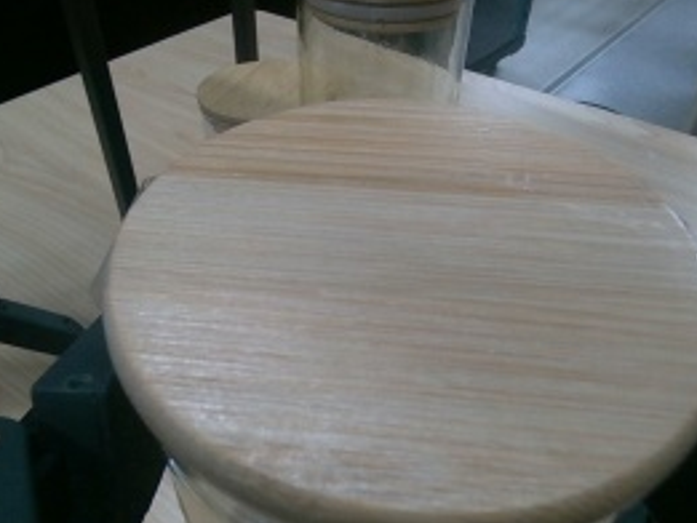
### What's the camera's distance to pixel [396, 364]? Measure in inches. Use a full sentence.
The depth of pixel [396, 364] is 2.3 inches.

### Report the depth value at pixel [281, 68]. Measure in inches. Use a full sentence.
The camera sees pixel [281, 68] at a depth of 11.4 inches.

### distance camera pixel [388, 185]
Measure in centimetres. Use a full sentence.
The camera is separated from pixel [388, 185] by 7.9 centimetres.

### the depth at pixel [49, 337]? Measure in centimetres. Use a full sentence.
The distance from the camera to pixel [49, 337] is 24.3 centimetres.

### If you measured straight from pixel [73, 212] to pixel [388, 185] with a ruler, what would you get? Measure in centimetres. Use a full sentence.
The distance from pixel [73, 212] to pixel [388, 185] is 33.2 centimetres.

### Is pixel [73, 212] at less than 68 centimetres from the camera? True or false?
True

